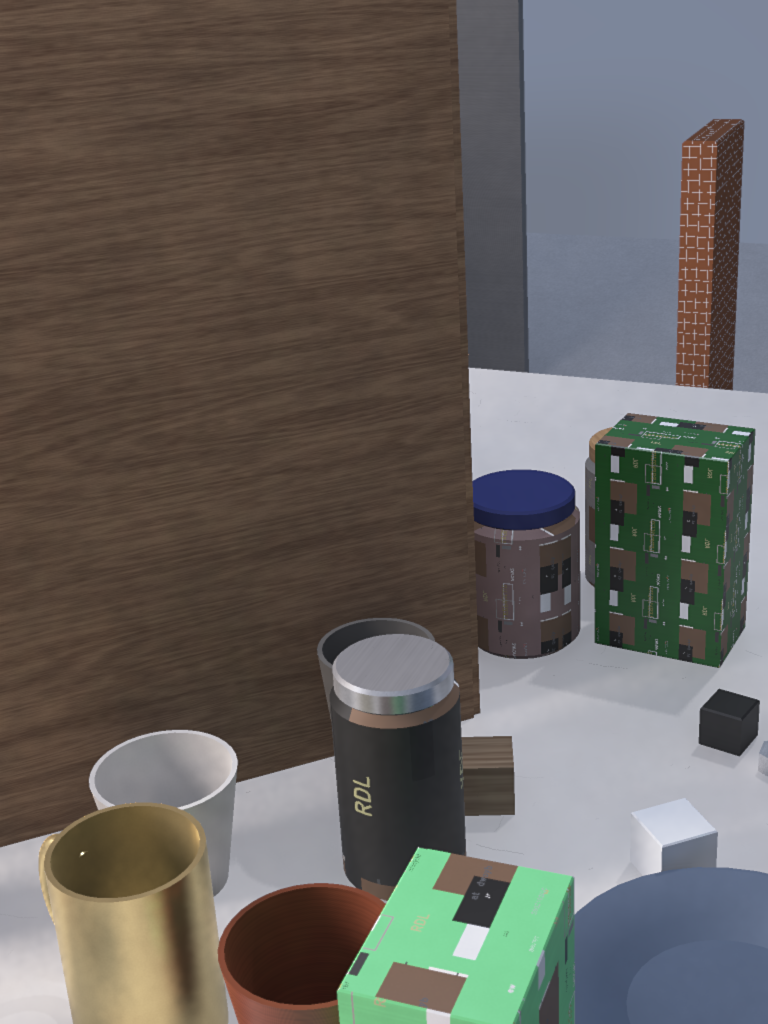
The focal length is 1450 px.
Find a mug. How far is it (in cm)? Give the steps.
Location: (140, 934)
Opposite edges: (55, 929), (214, 908)
Size in the image = √((214 - 55)² + (929 - 908)²) = 160 px
Physical size ≈ 7.7 cm
Depth = focal length · physical size / size in the image = 1450 · 7.7 / 160 = 69.8 cm
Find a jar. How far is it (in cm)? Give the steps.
Location: (396, 757)
Opposite edges: (335, 770), (462, 763)
Size in the image = √((462 - 335)² + (770 - 763)²) = 127 px
Physical size ≈ 7.1 cm
Depth = focal length · physical size / size in the image = 1450 · 7.1 / 127 = 81.1 cm
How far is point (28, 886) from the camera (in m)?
0.863
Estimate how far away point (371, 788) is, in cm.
79.6
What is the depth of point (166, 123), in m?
0.779
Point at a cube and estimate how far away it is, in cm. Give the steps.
Location: (729, 722)
Opposite edges: (700, 714), (757, 730)
Size in the image = √((757 - 700)² + (730 - 714)²) = 59 px
Physical size ≈ 4.1 cm
Depth = focal length · physical size / size in the image = 1450 · 4.1 / 59 = 100.8 cm
